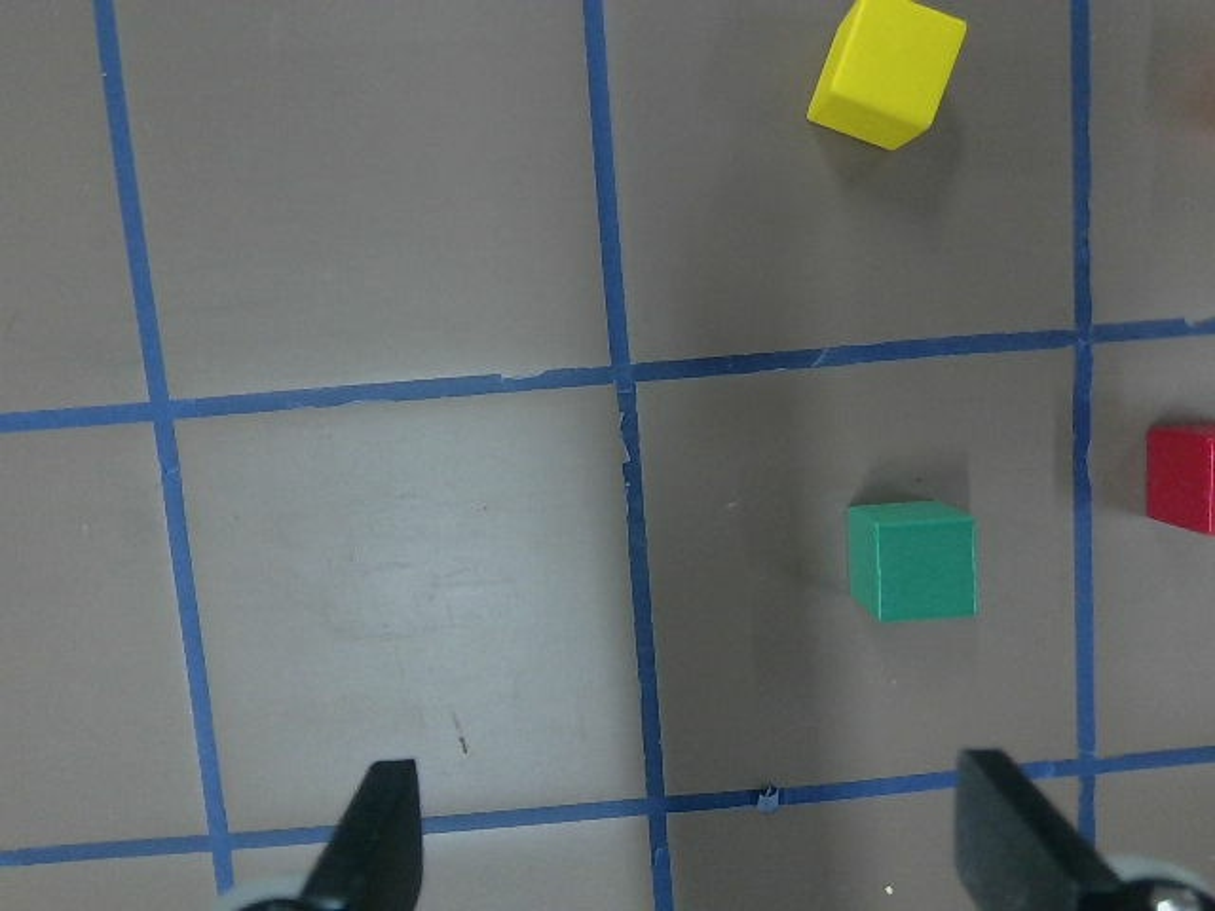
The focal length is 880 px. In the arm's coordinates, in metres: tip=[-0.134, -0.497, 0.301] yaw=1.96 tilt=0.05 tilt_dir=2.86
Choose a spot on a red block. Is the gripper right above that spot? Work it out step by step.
Red block: at (1183, 446)
Spot straight below the gripper: (623, 522)
Error right in the picture ≈ 0.281 m
Error up in the picture ≈ 0.038 m
Picture right, in the arm's axes = (cos(yaw), sin(yaw)) = (cos(1.96), sin(1.96)) = (-0.379, 0.925)
Picture up, in the arm's axes = (-sin(yaw), cos(yaw)) = (-0.925, -0.379)
Move = error right × picture right + error up × picture up = 0.281 × (-0.379, 0.925) + 0.038 × (-0.925, -0.379) = (-0.142, 0.246) m
Target = tip + move = (-0.134, -0.497) + (-0.142, 0.246) = (-0.276, -0.251) m
Length of the move = √((-0.142)² + 0.246²) = 0.284 m
Lined up (within 0.02 m)? 0.284 ≥ 0.02, so no
